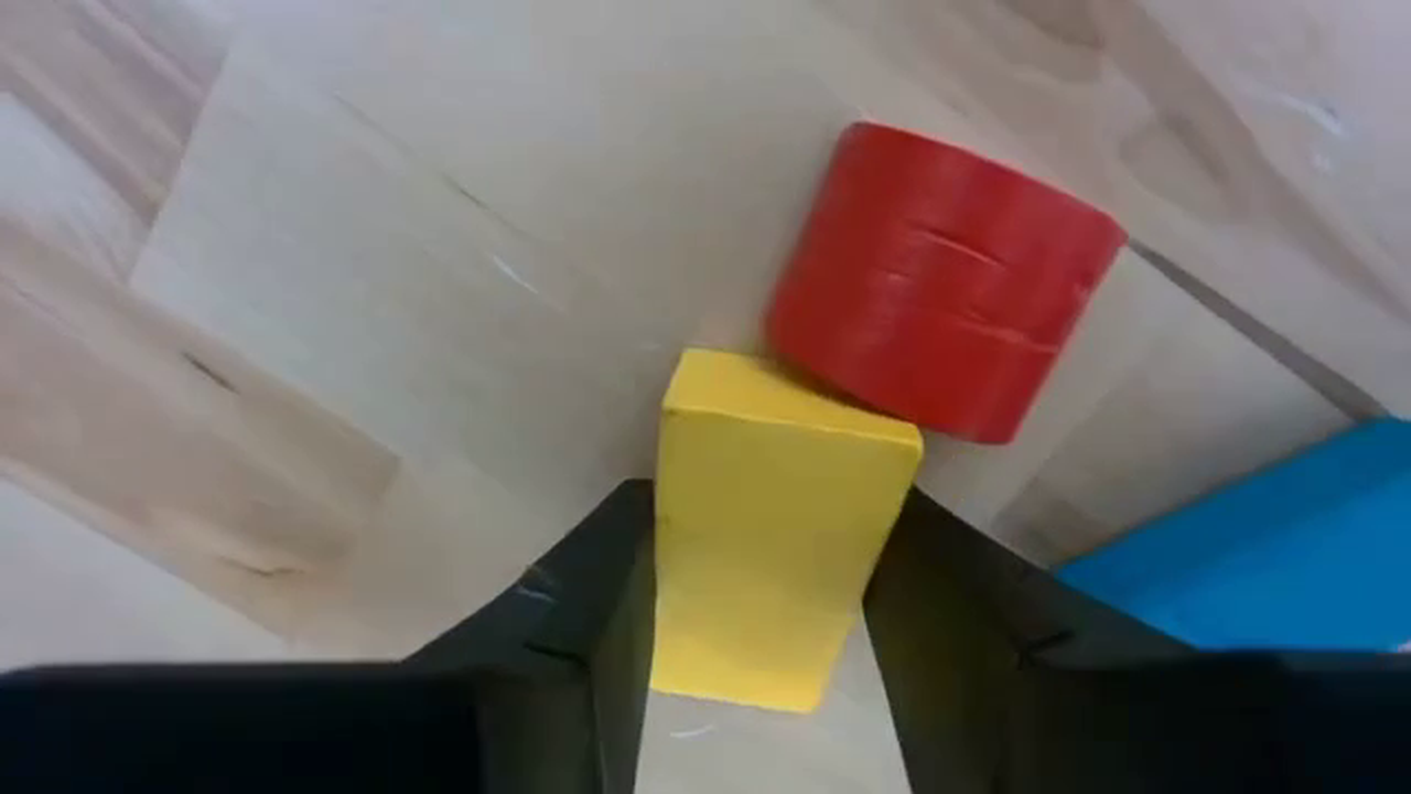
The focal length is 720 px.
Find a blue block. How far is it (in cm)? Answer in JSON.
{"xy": [1257, 541], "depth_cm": 9.4}
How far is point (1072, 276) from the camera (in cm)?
7.6
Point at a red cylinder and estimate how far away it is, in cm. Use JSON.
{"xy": [949, 279], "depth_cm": 7.8}
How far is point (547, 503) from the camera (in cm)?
10.9
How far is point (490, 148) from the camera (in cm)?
9.5
